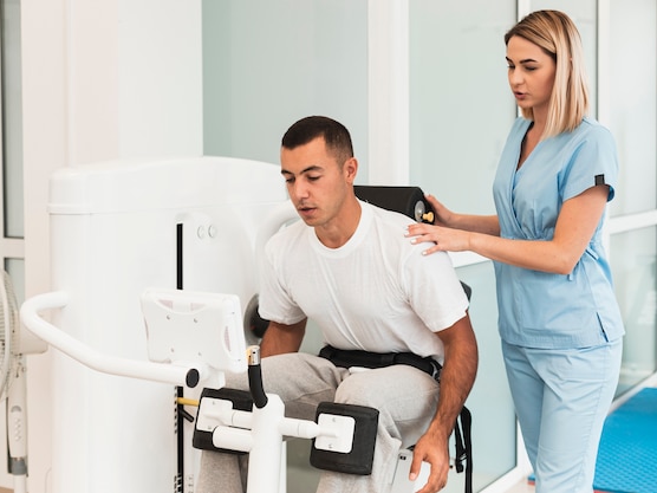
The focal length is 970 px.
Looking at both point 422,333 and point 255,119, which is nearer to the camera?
point 422,333

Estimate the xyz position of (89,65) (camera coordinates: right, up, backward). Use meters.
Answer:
(-0.63, 0.47, -2.53)

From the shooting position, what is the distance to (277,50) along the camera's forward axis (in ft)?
9.25

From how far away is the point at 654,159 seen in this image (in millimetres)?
4791

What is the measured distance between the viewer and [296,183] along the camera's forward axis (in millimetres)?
1997

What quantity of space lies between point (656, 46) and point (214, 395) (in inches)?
143

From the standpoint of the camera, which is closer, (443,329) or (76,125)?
(443,329)

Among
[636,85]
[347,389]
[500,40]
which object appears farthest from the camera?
[636,85]

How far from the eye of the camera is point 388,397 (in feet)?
6.19

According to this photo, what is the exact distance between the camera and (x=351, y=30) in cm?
264

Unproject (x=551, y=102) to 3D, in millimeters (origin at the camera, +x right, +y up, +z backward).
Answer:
(467, 302, -2029)

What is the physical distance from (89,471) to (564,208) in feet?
3.67

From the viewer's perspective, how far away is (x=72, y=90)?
2551 millimetres

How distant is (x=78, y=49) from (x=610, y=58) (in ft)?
7.91

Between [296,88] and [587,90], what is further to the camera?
[296,88]

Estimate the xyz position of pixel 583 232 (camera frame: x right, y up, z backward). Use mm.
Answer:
(524, 29, -1992)

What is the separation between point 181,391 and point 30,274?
2.38 feet

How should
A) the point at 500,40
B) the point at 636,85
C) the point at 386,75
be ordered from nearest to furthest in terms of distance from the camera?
1. the point at 386,75
2. the point at 500,40
3. the point at 636,85

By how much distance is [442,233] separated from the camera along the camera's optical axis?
201cm

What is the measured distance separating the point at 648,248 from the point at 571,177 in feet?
9.48

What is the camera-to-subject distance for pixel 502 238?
83.8 inches

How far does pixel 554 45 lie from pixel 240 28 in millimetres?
1179

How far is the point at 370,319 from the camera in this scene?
206 centimetres
